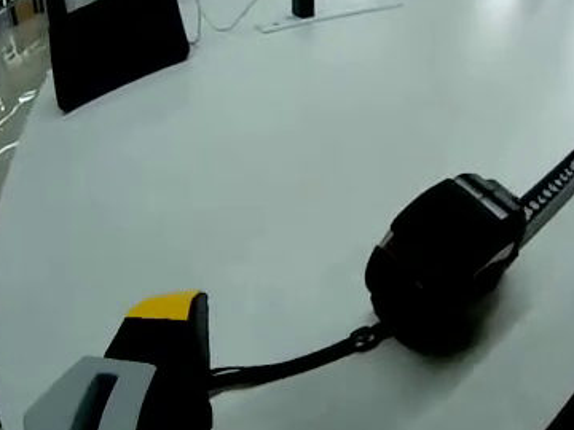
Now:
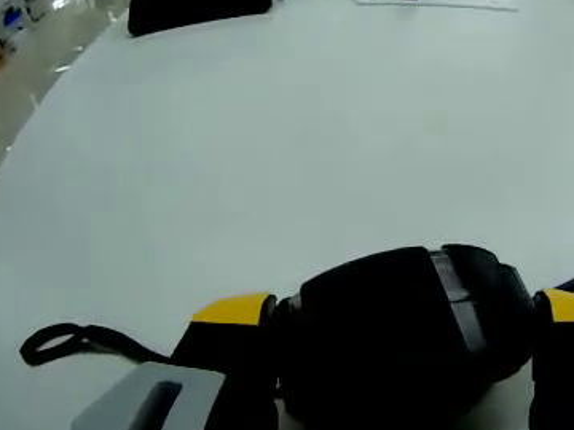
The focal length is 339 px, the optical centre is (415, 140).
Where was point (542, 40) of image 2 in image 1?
[432, 26]
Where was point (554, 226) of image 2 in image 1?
[496, 165]
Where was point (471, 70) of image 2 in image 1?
[386, 67]
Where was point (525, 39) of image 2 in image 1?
[418, 28]
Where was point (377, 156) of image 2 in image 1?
[347, 154]
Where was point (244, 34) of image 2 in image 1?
[176, 84]
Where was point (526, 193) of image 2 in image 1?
[467, 148]
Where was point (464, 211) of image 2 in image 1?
[430, 173]
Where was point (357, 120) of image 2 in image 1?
[317, 131]
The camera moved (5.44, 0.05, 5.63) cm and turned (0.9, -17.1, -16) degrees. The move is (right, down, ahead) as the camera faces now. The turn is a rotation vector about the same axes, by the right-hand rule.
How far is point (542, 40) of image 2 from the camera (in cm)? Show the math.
In image 1: (432, 26)
Lens distortion: too large to triangulate
Depth ≈ 49.3 cm
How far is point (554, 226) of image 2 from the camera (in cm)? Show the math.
In image 1: (496, 165)
Lens distortion: too large to triangulate
Depth ≈ 21.1 cm
